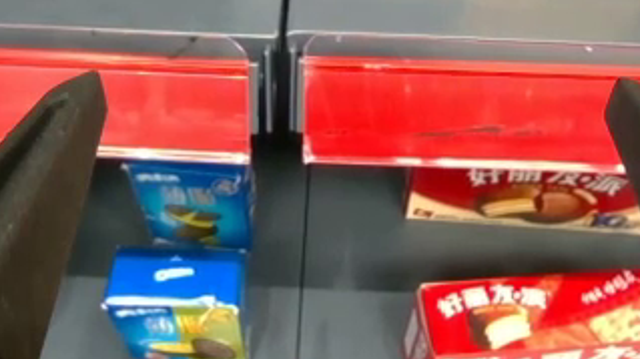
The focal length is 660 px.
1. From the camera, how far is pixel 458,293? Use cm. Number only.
49.9
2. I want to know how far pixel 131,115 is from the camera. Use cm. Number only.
23.9
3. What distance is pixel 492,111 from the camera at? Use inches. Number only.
9.1
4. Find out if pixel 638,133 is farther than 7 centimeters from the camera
Yes
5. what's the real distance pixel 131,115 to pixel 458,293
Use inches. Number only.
13.0
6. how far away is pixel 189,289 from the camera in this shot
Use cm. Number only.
47.3
